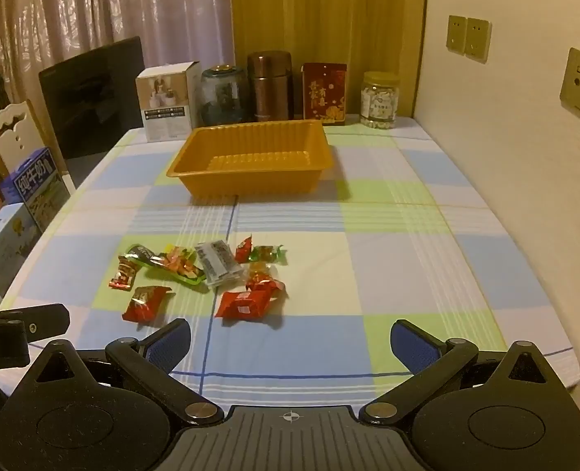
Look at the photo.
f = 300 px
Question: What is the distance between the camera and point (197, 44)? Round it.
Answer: 136 cm

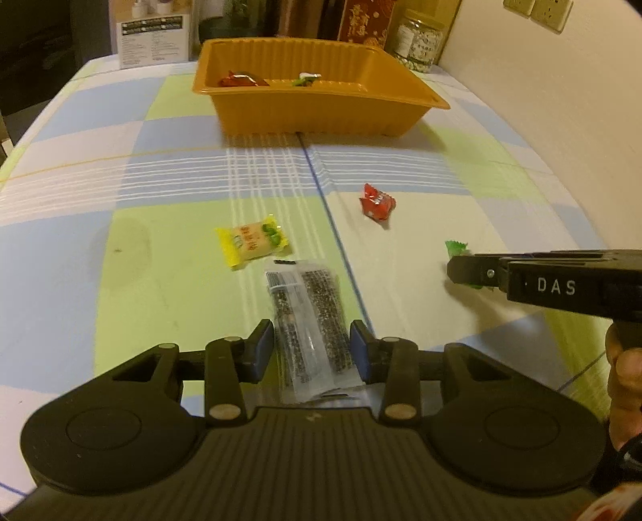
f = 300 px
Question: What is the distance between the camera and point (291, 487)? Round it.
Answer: 4 cm

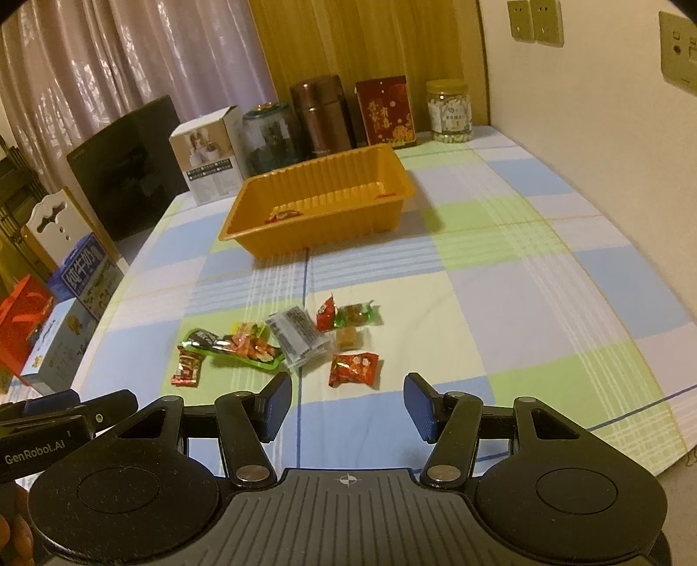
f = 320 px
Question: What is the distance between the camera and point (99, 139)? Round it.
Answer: 66 cm

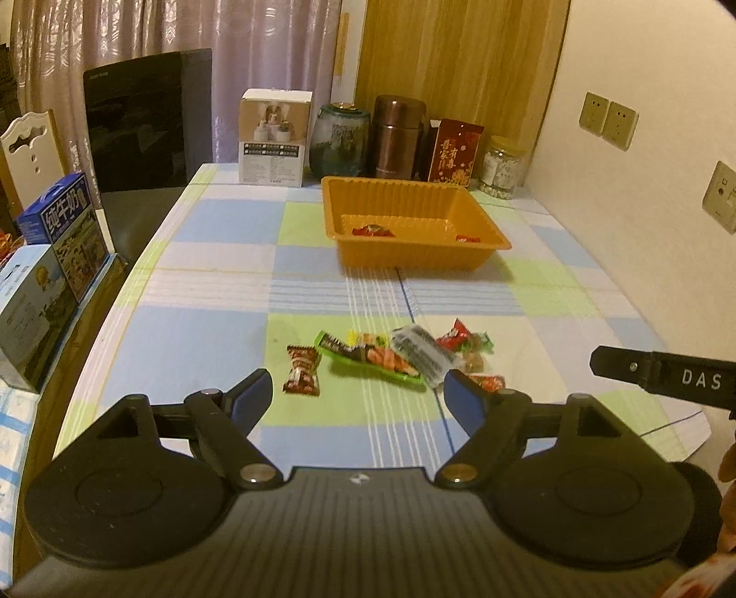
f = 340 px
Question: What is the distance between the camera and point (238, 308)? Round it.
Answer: 40 cm

